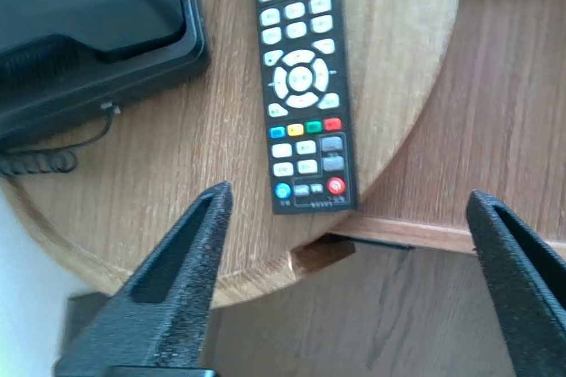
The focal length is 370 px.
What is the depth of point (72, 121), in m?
0.247
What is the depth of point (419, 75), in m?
0.196
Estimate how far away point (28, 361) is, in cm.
42.8
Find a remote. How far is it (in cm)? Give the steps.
Pixel: (304, 66)
Endpoints: (264, 108), (349, 101)
Span in pixels = √((349 − 264)² + (108 − 101)²) = 85 px
Actual span ≈ 4.8 cm
Distance = focal length × actual span ÷ span in pixels = 370 × 4.8 ÷ 85 = 20.9 cm
